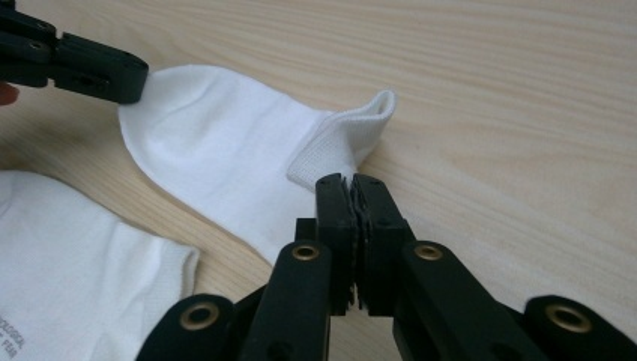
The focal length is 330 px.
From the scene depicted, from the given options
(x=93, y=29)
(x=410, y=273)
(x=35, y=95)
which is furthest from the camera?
(x=93, y=29)

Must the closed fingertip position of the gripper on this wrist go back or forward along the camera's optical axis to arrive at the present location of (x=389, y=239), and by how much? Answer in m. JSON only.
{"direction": "back", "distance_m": 0.039}

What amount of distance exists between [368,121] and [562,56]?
0.429ft

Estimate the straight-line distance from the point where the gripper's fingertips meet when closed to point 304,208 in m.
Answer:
0.04

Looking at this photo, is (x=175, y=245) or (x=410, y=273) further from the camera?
(x=175, y=245)

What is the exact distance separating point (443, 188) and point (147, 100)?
0.543 ft

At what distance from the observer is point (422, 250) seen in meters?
0.07

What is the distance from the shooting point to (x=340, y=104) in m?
0.18

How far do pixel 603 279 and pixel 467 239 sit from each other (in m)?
0.05

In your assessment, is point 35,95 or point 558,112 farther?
point 35,95

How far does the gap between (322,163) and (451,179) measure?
0.07 meters

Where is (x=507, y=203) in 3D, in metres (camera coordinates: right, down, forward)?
(0.080, 0.010, 0.137)

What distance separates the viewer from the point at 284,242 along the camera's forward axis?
0.13 meters

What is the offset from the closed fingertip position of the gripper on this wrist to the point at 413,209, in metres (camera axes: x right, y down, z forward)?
(0.033, 0.006, 0.030)

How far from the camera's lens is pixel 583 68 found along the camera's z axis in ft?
0.55

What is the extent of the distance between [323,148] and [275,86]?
0.09 m

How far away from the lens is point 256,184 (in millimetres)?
161

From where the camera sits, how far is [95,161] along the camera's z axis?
188 mm

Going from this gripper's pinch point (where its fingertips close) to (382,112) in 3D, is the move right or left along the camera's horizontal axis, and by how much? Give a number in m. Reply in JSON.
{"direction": "right", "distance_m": 0.018}

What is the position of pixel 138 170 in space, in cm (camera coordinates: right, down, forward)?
(-9.9, -0.5, 17.9)

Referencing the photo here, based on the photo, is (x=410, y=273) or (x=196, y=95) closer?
(x=410, y=273)

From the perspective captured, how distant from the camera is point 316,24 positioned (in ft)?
0.73

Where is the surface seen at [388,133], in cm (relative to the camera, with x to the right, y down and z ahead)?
(3.6, -2.4, 16.6)

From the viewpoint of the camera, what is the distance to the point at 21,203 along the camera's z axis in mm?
179

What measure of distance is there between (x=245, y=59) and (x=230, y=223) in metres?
0.12

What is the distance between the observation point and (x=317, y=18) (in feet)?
0.74

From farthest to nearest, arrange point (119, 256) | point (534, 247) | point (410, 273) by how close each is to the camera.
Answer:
point (119, 256), point (534, 247), point (410, 273)
